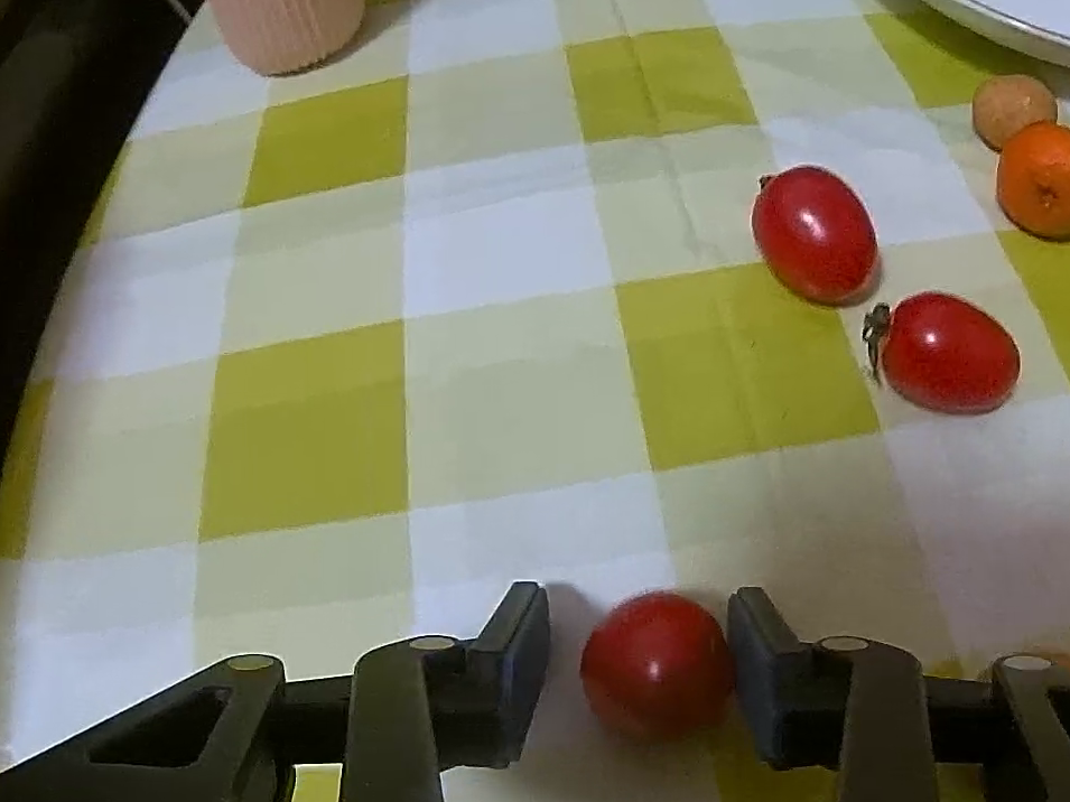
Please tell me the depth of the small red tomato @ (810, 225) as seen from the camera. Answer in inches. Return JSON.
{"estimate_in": 7.9}

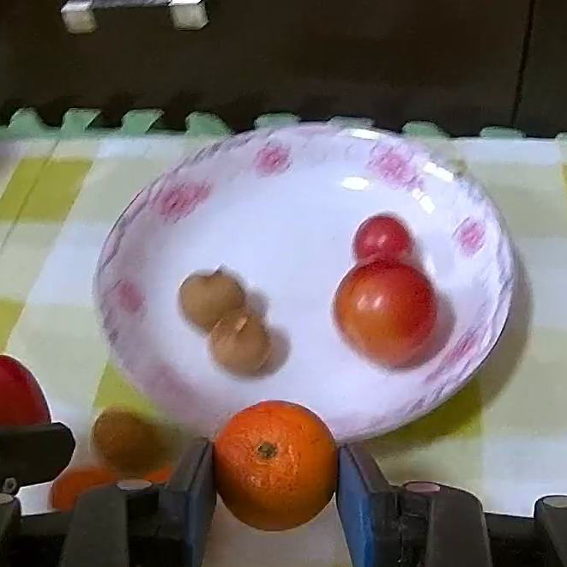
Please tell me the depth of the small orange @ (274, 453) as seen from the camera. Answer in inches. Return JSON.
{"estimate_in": 5.4}

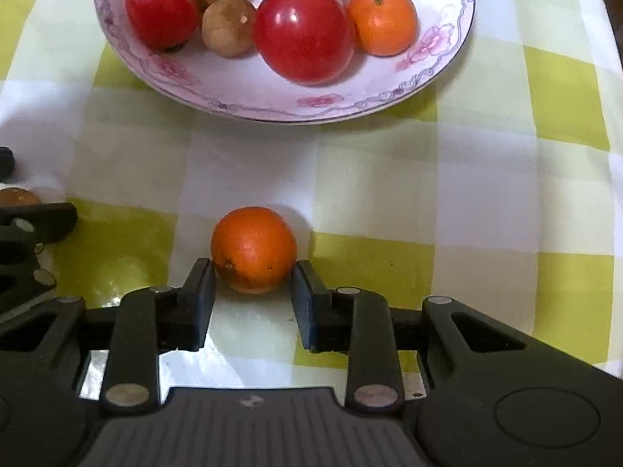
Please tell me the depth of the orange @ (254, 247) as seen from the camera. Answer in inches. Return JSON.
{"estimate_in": 5.4}

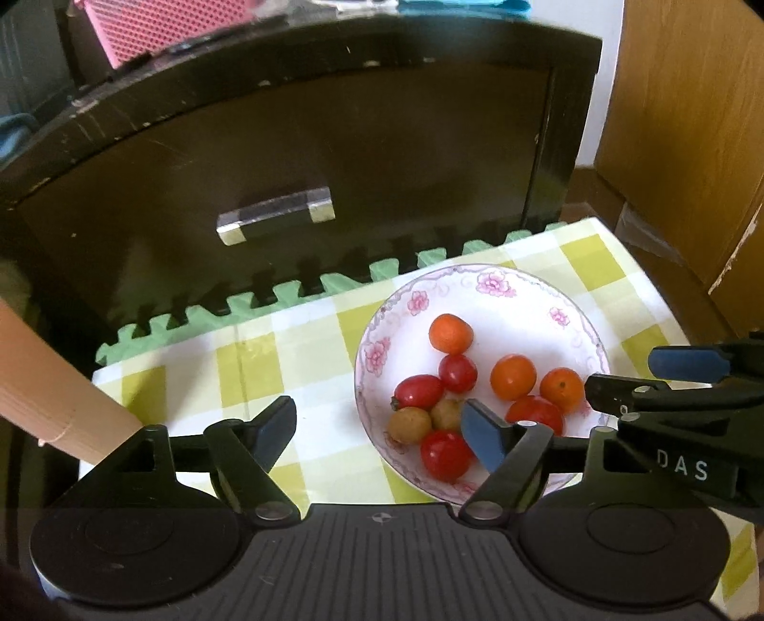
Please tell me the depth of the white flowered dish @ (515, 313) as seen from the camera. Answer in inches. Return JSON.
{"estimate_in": 10.9}

